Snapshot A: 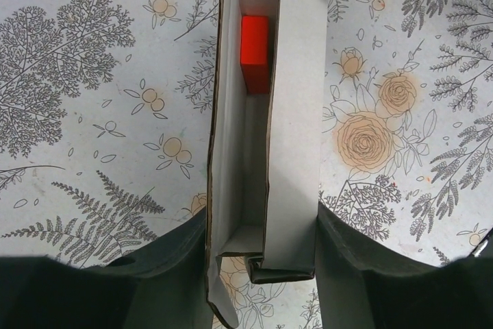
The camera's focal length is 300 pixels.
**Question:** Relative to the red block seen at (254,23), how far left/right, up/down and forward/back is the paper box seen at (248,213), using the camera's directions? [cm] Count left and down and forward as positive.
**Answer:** (0.5, 9.7, 2.4)

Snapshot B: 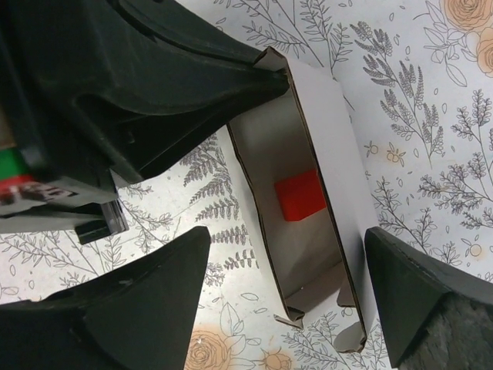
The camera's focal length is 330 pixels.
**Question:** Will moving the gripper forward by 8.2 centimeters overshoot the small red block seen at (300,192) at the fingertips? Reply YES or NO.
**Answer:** YES

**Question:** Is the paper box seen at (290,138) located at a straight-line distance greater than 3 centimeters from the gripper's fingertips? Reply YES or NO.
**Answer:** YES

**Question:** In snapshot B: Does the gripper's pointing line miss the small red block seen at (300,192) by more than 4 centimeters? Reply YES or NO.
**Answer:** NO

